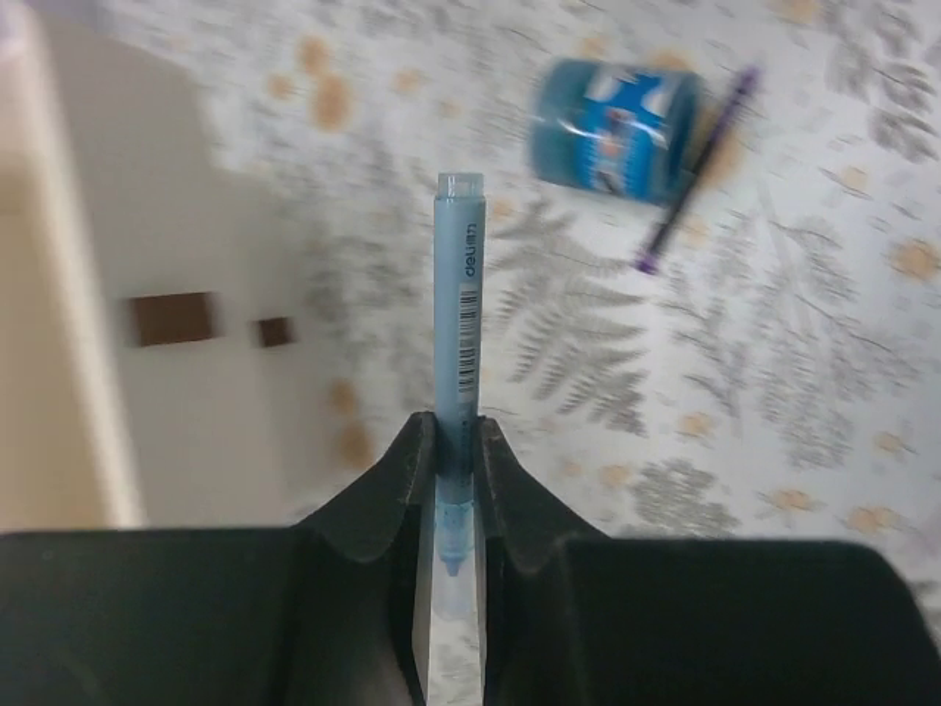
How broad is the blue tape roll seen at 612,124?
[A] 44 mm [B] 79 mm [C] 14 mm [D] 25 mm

B

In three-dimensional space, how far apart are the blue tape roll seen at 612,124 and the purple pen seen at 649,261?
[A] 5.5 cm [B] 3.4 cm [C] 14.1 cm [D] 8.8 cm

D

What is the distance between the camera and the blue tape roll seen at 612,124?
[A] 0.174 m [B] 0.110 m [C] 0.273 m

C

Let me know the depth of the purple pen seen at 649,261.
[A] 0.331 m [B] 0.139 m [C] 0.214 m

A

